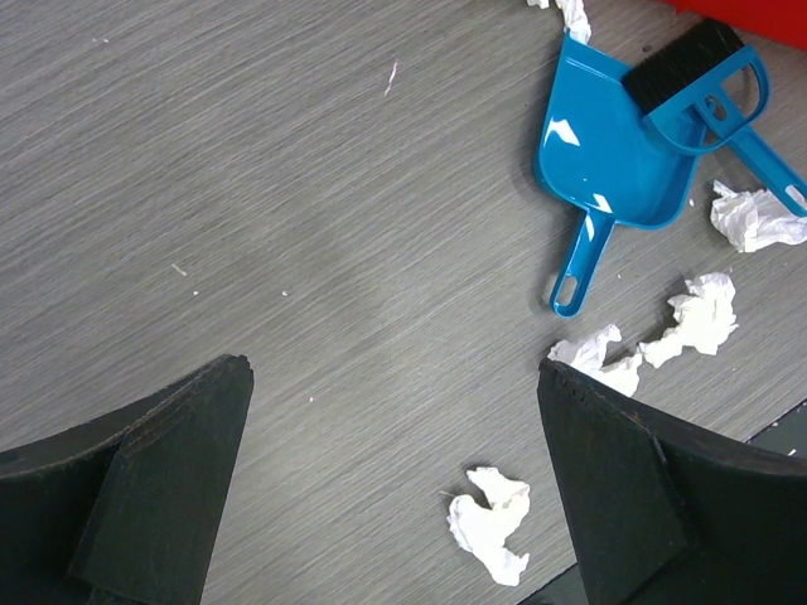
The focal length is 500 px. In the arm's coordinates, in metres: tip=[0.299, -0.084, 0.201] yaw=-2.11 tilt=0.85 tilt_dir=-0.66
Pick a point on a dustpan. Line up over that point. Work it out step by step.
Dustpan: at (598, 160)
Where the gripper would land: (357, 323)
Gap right in the picture ≈ 0.171 m
Gap up in the picture ≈ 0.114 m
Picture right, in the arm's axes = (cos(yaw), sin(yaw)) = (cos(-2.11), sin(-2.11)) = (-0.513, -0.858)
Picture up, in the arm's axes = (-sin(yaw), cos(yaw)) = (0.858, -0.513)
Move = gap right × picture right + gap up × picture up = 0.171 × (-0.513, -0.858) + 0.114 × (0.858, -0.513) = (0.010, -0.205) m
Target = tip + move = (0.299, -0.084) + (0.010, -0.205) = (0.309, -0.289) m
Distance to move = √(0.010² + (-0.205)²) = 0.205 m
Already lined up (within 0.02 m)? 0.205 ≥ 0.02, so no
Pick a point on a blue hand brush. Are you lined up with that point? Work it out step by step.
Blue hand brush: at (682, 78)
Where the gripper would land: (357, 323)
Gap right in the picture ≈ 0.231 m
Gap up in the picture ≈ 0.173 m
Picture right, in the arm's axes = (cos(yaw), sin(yaw)) = (cos(-2.11), sin(-2.11)) = (-0.513, -0.858)
Picture up, in the arm's axes = (-sin(yaw), cos(yaw)) = (0.858, -0.513)
Move = gap right × picture right + gap up × picture up = 0.231 × (-0.513, -0.858) + 0.173 × (0.858, -0.513) = (0.030, -0.287) m
Target = tip + move = (0.299, -0.084) + (0.030, -0.287) = (0.329, -0.371) m
Distance to move = √(0.030² + (-0.287)²) = 0.289 m
Lined up (within 0.02 m)? 0.289 ≥ 0.02, so no
